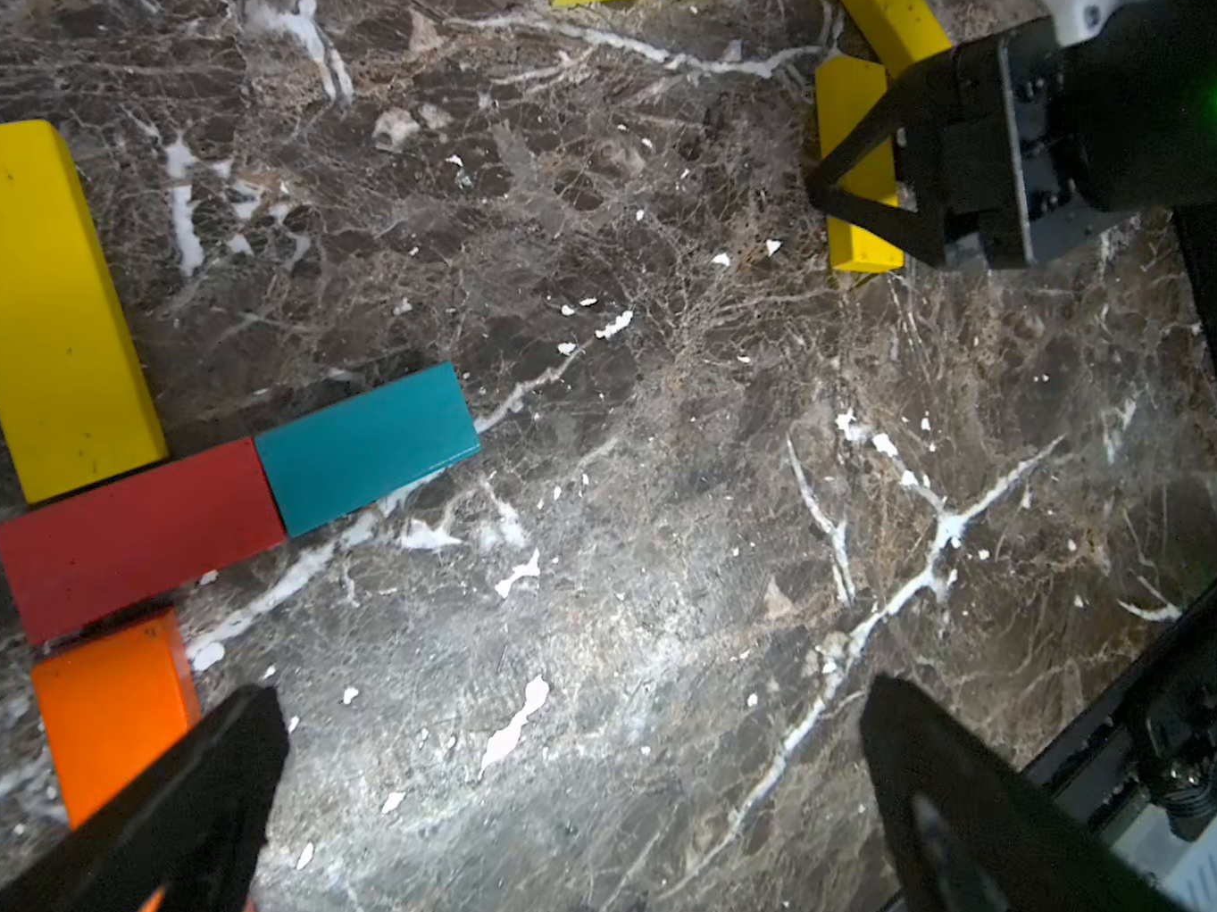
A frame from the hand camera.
Would you mind estimating how wide the teal block located at [367, 444] is? I need it in mm.
29

camera to the long yellow block located at [37, 303] distance pls
I need it in mm.
154

What distance separates the red block located at [140, 537] from the camera? I need it in mm.
156

So how far is the teal block located at [367, 444] from the red block located at [140, 537]? I need it in mm.
60

